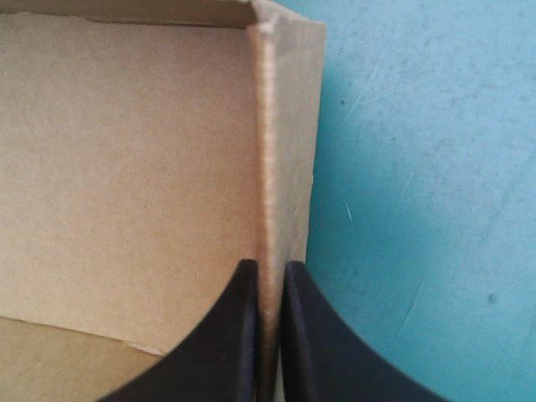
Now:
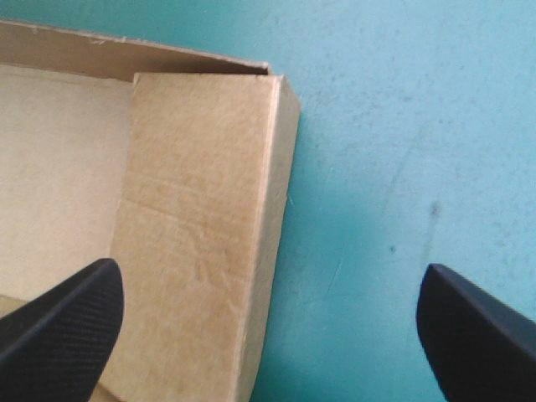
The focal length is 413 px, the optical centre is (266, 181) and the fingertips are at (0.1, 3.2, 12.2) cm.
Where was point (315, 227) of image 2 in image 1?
[380, 256]
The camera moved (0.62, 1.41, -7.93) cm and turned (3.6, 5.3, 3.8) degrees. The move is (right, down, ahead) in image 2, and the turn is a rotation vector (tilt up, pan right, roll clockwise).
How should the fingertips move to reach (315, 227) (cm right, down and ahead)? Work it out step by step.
In image 1: (380, 256)
Lens distortion: small
Without the rotation = (380, 256) rotated by (-3.6, -5.3, -3.8) degrees = (346, 275)
Shift in y = 275 − 227 = 48 px
Pixels from centre = 275 − 181 = 94 px
Depth = (focal length × move down − pixels from centre × move ahead) ÷ shift = (413 × 1.41 − 94 × (-7.93)) ÷ 48 = (582.33 − (-745.42)) ÷ 48 = 1327.75 ÷ 48 = 27.7 cm
Right of the camera = (x − centre x) × depth ÷ focal length = (315 − 266) × 27.7 ÷ 413 = 3.3 cm
Down from the camera = (y − centre y) × depth ÷ focal length = (227 − 181) × 27.7 ÷ 413 = 3.1 cm
Offset = (right, down, depth) − fingertips = (3.3, 3.1, 27.7) − (0.1, 3.2, 12.2) = (3.2, -0.1, 15.5) cm
Between the fingers? no
